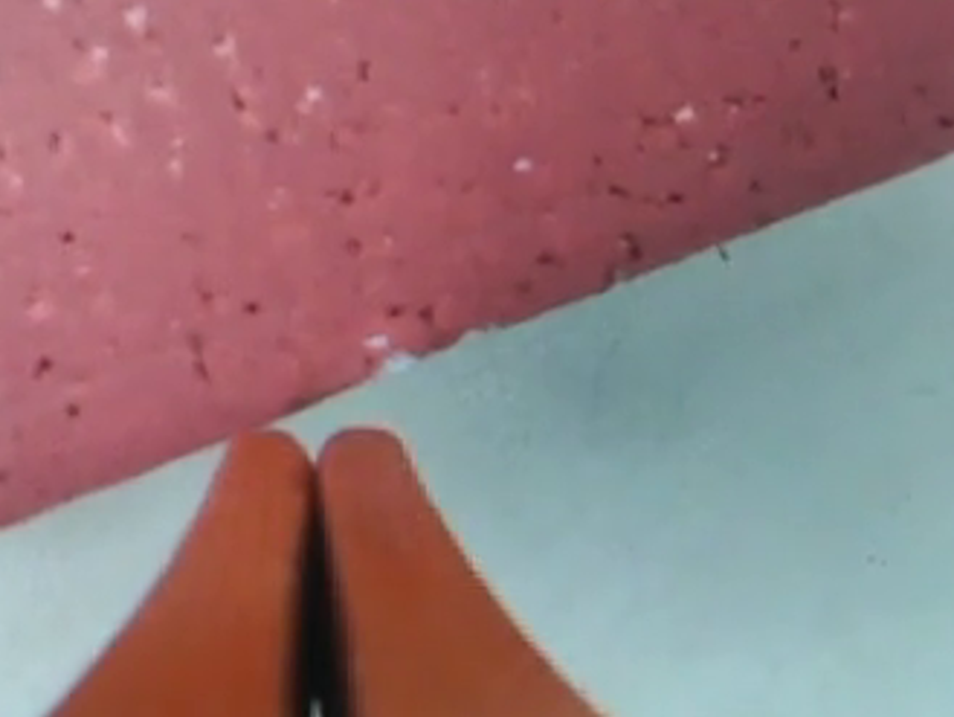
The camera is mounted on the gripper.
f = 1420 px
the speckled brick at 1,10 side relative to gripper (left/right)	Left.
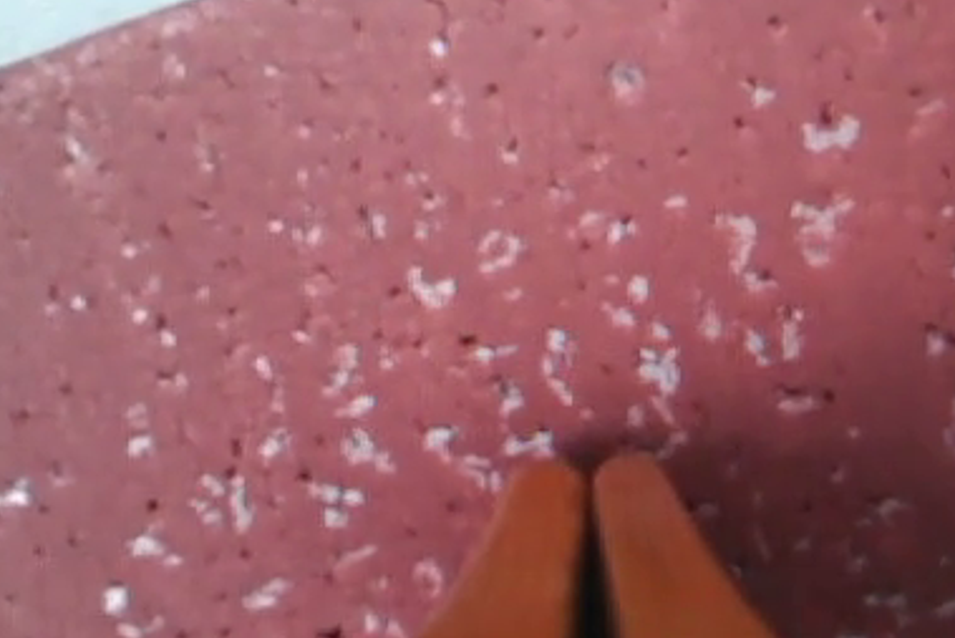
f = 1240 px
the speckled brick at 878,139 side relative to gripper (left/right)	Right.
